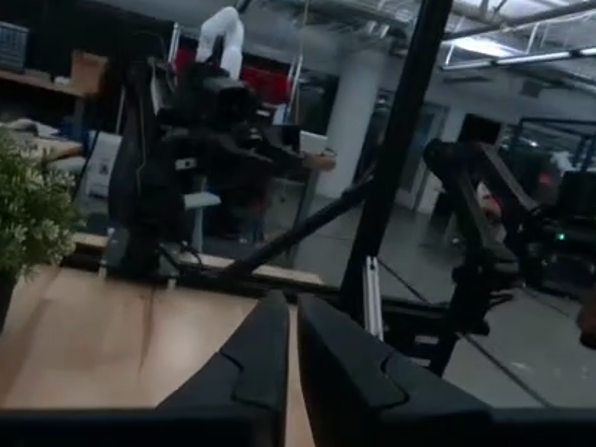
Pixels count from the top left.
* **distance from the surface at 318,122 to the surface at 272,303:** 17.6 feet
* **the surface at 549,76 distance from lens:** 17.9 feet
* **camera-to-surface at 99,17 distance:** 14.9 feet
